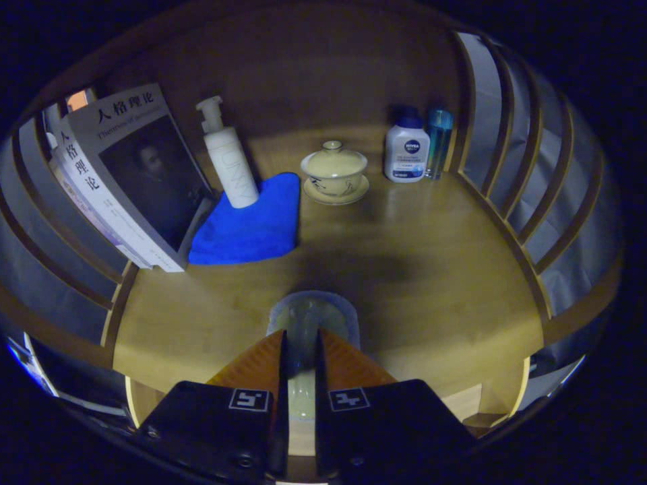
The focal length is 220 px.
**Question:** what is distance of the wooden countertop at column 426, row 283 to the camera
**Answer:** 197 millimeters

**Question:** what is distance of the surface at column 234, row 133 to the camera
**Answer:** 220 millimeters

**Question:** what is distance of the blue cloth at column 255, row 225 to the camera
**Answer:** 240 millimeters

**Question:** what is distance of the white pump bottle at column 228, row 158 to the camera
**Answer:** 228 millimeters

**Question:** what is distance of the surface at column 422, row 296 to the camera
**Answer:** 188 millimeters

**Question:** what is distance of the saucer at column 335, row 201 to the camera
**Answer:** 272 millimeters

